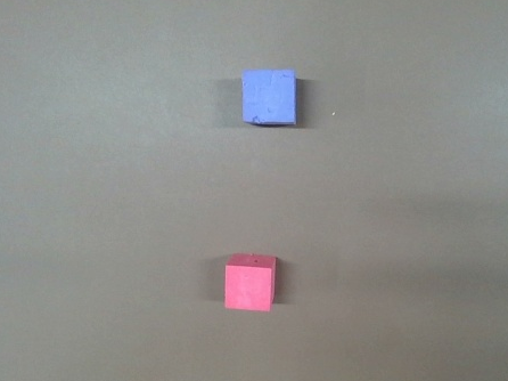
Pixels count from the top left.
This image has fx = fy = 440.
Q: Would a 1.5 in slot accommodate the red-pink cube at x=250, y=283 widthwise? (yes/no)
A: no
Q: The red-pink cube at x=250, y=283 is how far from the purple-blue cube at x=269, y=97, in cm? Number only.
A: 23.0
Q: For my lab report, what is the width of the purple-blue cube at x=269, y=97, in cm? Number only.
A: 6.6
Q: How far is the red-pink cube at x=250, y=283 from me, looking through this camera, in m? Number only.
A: 0.571
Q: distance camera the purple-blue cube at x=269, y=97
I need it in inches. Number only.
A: 20.4
